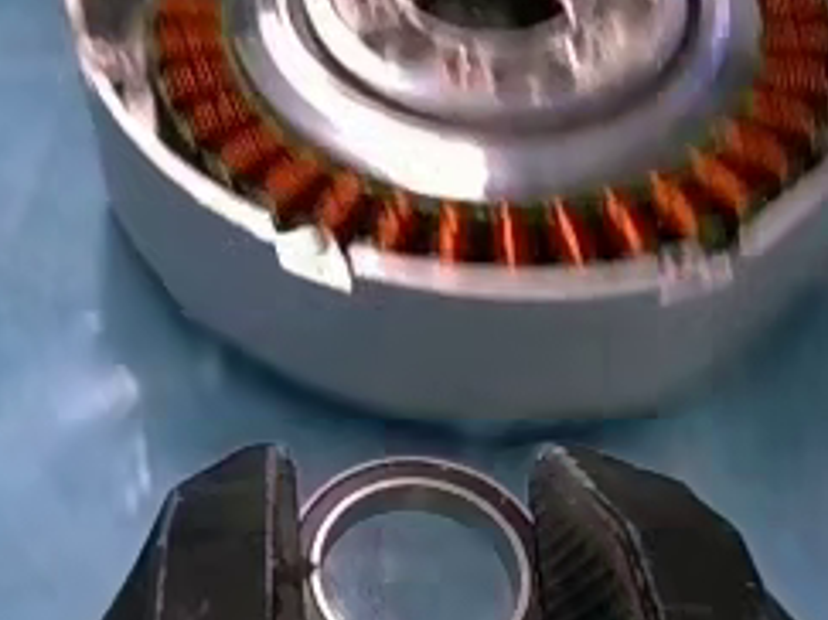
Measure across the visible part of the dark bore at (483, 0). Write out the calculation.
Real size ≈ 1.5 cm
Edges: (420, 0), (553, 0)
Apparent size = 553 − 420 = 133 px
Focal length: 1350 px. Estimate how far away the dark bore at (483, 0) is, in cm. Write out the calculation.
Depth = focal length × real size ÷ apparent size = 1350 × 1.5 ÷ 133 = 15.2 cm
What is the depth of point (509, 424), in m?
0.14
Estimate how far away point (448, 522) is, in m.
0.14
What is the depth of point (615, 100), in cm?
13.6
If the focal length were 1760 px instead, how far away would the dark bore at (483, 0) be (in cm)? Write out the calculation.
Depth = focal length × real size ÷ apparent size = 1760 × 1.5 ÷ 133 = 19.8 cm
